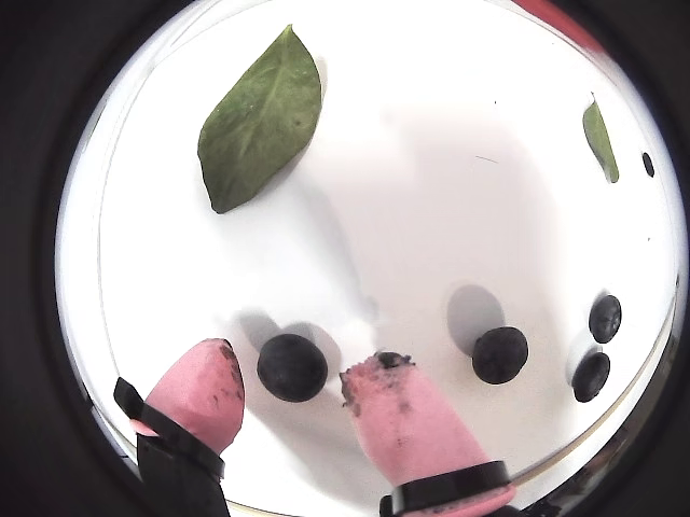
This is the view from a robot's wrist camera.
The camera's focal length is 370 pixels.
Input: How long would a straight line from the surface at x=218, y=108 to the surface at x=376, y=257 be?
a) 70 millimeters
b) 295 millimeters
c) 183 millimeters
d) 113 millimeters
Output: a)
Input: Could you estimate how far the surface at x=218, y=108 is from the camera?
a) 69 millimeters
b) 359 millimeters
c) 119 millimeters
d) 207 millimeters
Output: c)
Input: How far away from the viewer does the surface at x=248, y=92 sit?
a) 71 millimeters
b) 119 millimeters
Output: b)
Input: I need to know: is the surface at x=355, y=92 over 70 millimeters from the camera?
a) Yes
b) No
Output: a)
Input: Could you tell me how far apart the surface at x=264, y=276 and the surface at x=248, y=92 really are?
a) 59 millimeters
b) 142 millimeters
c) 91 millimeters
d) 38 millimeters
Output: a)
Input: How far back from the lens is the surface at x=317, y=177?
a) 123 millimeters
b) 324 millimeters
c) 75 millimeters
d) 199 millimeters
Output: a)
